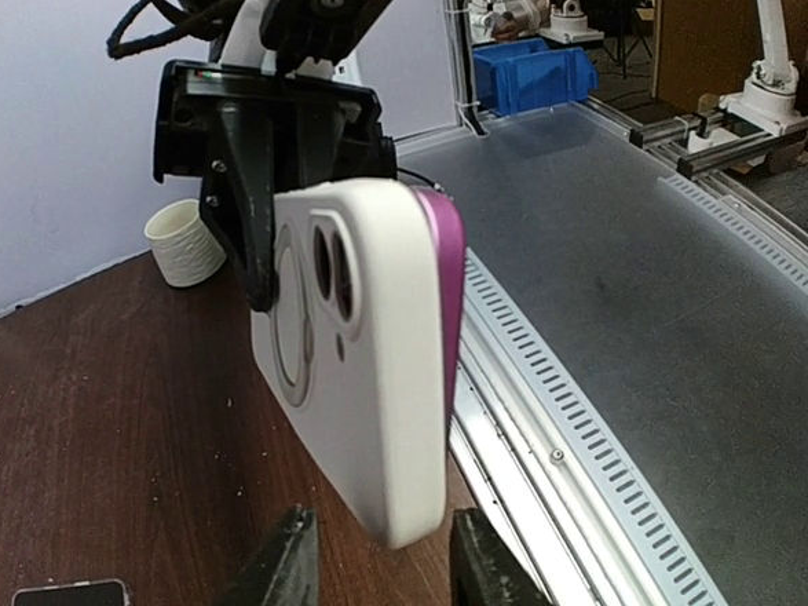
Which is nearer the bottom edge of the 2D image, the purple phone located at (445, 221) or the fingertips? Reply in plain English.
The fingertips are nearer the bottom of the 2D image than the purple phone located at (445, 221).
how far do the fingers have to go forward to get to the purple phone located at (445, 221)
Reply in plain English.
The purple phone located at (445, 221): 0.4 in.
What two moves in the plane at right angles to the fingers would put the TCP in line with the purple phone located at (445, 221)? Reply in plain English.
Move the gripper 0.4 in to the right and 2.6 in up.
